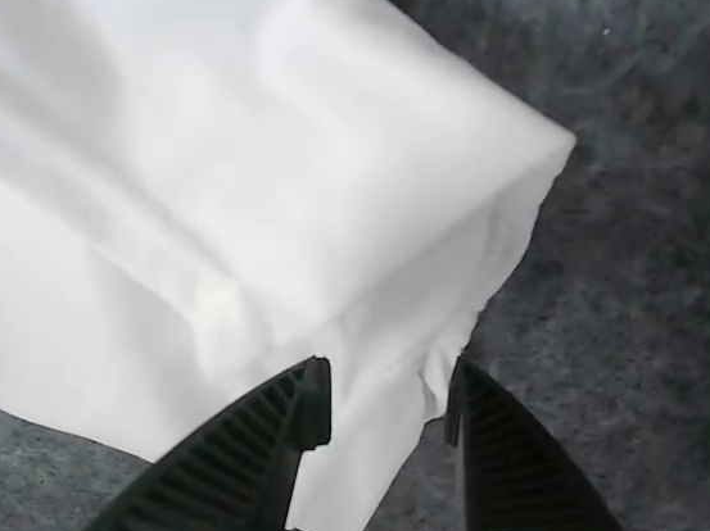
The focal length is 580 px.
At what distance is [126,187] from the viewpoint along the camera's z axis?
5.69 inches

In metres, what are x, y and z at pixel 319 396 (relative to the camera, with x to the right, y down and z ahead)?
(-0.007, 0.027, 0.119)

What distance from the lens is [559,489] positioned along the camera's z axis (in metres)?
0.088

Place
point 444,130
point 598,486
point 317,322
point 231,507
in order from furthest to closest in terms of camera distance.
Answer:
point 598,486
point 317,322
point 444,130
point 231,507

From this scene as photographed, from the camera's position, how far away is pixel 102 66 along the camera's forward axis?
133 millimetres

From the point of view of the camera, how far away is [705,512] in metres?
0.183

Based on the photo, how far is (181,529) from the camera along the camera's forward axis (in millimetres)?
81

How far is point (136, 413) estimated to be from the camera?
0.572 feet

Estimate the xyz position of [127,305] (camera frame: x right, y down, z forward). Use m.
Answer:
(-0.061, 0.011, 0.159)

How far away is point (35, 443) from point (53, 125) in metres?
0.102

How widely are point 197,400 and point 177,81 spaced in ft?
0.295

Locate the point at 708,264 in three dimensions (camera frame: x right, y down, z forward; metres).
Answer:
(0.090, 0.000, 0.146)

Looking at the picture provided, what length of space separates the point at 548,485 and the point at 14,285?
142 mm

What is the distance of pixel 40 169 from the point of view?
0.143m

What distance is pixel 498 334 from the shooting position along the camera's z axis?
158mm

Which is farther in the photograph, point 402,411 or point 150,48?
point 402,411

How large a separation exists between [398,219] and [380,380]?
46 mm

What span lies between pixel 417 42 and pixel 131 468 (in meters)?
0.152

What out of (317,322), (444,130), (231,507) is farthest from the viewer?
(317,322)

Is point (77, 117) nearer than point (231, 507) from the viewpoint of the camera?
No

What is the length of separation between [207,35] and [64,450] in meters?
0.134

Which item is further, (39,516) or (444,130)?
(39,516)

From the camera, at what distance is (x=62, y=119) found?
0.138 m
